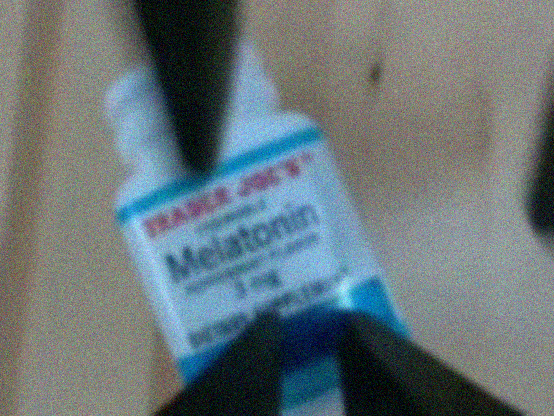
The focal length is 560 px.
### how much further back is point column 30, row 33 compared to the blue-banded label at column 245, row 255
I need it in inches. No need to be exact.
about 2 inches

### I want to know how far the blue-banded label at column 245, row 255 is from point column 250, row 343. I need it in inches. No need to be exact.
about 1 inch

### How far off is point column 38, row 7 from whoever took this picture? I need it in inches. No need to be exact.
about 6 inches

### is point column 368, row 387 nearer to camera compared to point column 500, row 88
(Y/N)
Y

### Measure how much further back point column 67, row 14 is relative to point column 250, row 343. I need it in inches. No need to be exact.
about 3 inches

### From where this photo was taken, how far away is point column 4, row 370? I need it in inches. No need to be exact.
about 6 inches

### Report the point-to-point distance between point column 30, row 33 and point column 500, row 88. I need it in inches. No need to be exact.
about 5 inches

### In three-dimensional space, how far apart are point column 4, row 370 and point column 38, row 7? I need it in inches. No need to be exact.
about 4 inches

